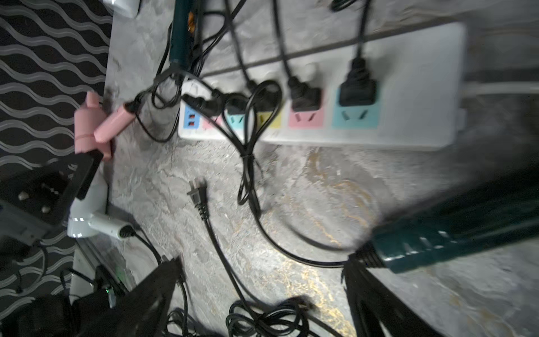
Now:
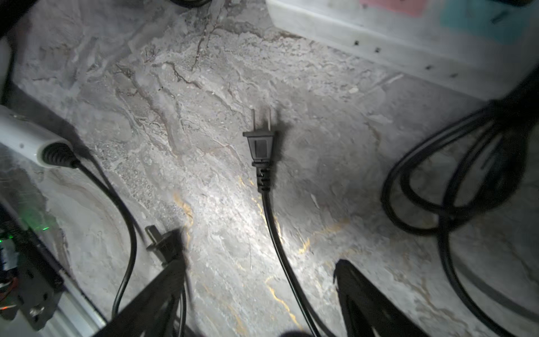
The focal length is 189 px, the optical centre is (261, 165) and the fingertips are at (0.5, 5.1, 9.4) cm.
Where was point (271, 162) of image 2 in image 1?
[204, 203]
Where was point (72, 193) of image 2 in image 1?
[134, 252]
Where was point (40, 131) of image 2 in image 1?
[119, 221]
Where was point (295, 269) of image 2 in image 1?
[228, 259]
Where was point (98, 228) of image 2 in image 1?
[147, 269]
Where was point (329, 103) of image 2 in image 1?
[220, 165]
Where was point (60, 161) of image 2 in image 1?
[126, 234]
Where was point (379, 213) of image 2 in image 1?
[252, 213]
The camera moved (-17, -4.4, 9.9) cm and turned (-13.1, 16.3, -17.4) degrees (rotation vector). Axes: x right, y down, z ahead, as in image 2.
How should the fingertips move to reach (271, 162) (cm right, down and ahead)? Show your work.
In image 1: (204, 203)
Lens distortion: small
Corrected for the turn = (204, 203) rotated by (13.1, -16.3, 17.4) degrees = (136, 132)
Shift in x = 136 - 271 = -135 px
Pixels from centre = 136 - 261 = -125 px
Depth = (focal length · move right - pixels from centre · move ahead) / shift = (189 · (-17) - (-125) · 9.9) / (-135) = (-3213 - (-1237.5)) / (-135) = -1975.5 / (-135) = 14.6 cm
Right of the camera = (x - centre x) · depth / focal length = (271 - 261) · 14.6 / 189 = 0.8 cm
Down from the camera = (y - centre y) · depth / focal length = (162 - 165) · 14.6 / 189 = -0.2 cm
From the fingertips = (right, down, depth) - fingertips = (0.8, -0.2, 14.6) - (0.5, 5.1, 9.4) = (0.3, -5.3, 5.2) cm
Would the fingertips close on that exact spot? no
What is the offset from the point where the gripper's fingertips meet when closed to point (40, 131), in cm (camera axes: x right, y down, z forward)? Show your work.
In image 1: (119, 221)
Lens distortion: small, but non-square pixels can throw off triangulation
Depth ≈ 19.5 cm
Right of the camera ≈ -22.8 cm
Down from the camera ≈ -3.3 cm
From the fingertips = (right, down, depth) - fingertips = (-22.8, -3.3, 19.5) - (0.5, 5.1, 9.4) = (-23.3, -8.4, 10.1) cm
Would the fingertips close on that exact spot? no
